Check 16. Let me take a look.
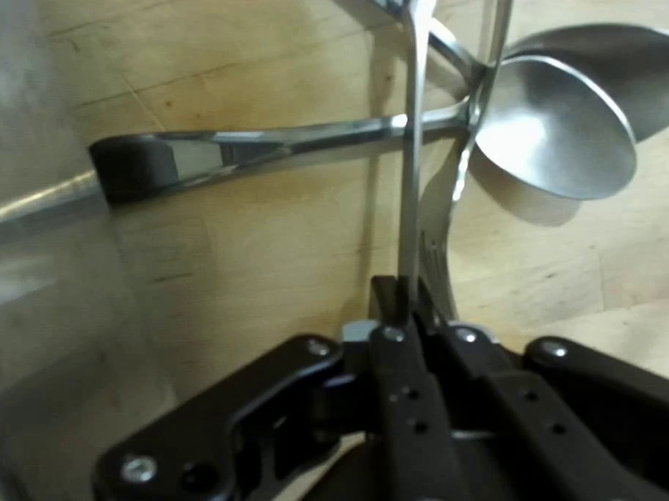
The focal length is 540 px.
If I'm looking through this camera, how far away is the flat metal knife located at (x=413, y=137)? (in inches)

6.6 inches

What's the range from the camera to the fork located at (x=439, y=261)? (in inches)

7.8 inches

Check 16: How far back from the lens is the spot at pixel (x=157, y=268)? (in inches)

7.7 inches

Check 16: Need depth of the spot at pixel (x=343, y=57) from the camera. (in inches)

6.9 inches

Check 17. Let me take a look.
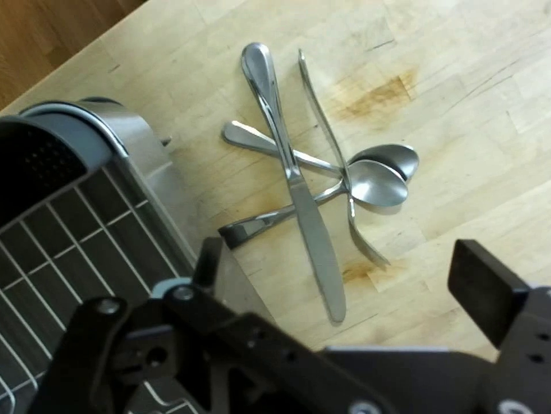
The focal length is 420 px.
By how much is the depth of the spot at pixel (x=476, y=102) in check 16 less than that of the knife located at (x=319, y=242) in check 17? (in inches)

8.5 inches

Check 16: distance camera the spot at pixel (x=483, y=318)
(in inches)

8.1 inches

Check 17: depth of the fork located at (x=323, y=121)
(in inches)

14.3 inches

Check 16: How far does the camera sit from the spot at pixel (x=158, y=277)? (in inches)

7.8 inches

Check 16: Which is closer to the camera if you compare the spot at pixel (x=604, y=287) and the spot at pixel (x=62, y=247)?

the spot at pixel (x=62, y=247)

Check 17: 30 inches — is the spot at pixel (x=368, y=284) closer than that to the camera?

yep

